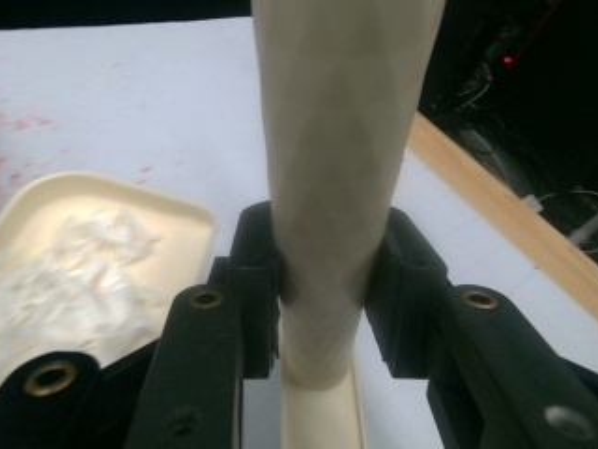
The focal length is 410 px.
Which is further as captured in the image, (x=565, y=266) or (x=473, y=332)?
(x=565, y=266)

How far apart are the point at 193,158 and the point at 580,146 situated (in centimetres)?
163.9

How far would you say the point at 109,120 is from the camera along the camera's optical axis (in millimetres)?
298

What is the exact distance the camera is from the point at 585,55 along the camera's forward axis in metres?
1.46

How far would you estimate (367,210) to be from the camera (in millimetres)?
75

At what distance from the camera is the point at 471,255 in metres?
0.31

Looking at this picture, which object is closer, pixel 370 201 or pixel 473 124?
pixel 370 201

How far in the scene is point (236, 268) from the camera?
0.08 metres

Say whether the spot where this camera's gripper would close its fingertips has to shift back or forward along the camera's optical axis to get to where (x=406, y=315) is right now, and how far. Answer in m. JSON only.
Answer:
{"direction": "back", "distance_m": 0.033}

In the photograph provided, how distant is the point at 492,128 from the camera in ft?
6.13

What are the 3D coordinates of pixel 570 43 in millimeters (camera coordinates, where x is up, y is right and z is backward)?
(660, 993, -1502)

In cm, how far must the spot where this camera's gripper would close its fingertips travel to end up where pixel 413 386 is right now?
15.5

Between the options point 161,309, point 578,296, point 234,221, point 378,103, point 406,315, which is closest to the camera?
point 378,103

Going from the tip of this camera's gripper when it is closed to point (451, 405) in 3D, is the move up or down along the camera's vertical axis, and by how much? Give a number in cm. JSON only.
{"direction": "down", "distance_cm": 2.5}

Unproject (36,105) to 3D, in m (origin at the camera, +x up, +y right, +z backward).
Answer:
(0.086, -0.190, -0.286)

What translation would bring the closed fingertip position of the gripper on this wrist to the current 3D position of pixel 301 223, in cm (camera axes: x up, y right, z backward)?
(0.7, -0.5, 3.6)

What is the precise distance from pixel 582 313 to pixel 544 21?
1715 millimetres

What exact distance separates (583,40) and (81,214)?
5.878ft

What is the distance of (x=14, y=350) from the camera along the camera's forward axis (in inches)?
7.13

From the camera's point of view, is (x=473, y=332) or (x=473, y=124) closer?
(x=473, y=332)

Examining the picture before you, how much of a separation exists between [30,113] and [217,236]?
0.539 feet

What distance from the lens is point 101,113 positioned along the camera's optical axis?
30.1cm

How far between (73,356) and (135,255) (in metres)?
0.18

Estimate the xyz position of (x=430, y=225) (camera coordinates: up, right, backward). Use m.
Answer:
(-0.001, 0.104, -0.323)

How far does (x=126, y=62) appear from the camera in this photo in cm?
35.1

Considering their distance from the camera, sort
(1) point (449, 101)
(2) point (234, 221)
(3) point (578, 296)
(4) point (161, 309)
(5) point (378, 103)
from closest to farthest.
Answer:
(5) point (378, 103) < (4) point (161, 309) < (2) point (234, 221) < (3) point (578, 296) < (1) point (449, 101)

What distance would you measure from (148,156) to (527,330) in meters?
0.27
